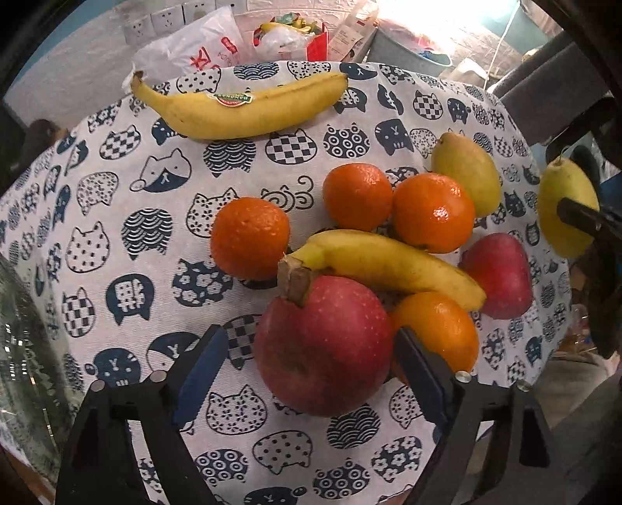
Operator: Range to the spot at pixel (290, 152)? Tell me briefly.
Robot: That's 17.4 centimeters.
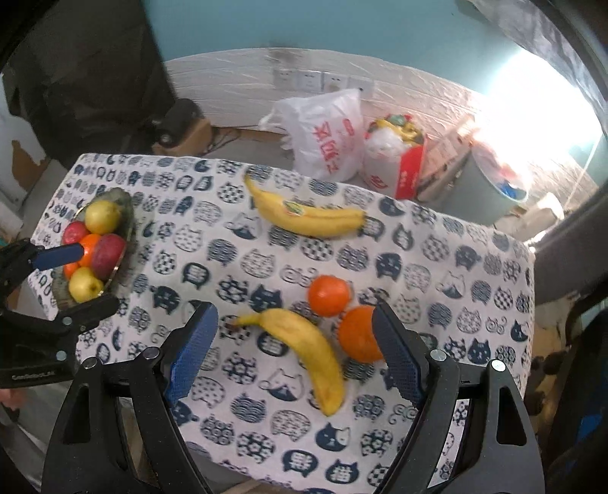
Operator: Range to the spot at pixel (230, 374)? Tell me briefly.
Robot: That's 24.0 centimeters.
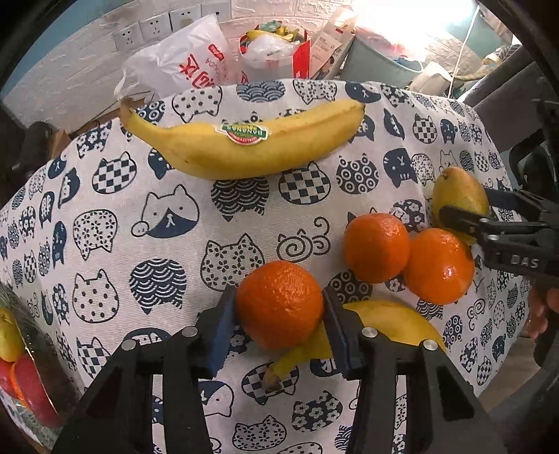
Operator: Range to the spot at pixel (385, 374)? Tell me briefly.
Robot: That's 5.1 centimeters.
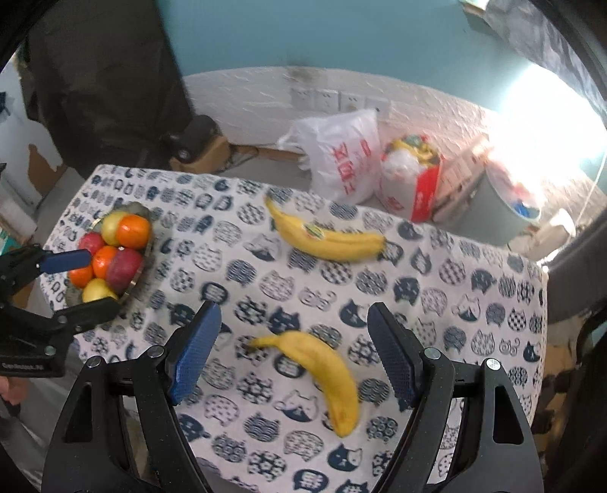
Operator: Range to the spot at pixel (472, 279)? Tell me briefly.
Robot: That's 25.3 centimeters.
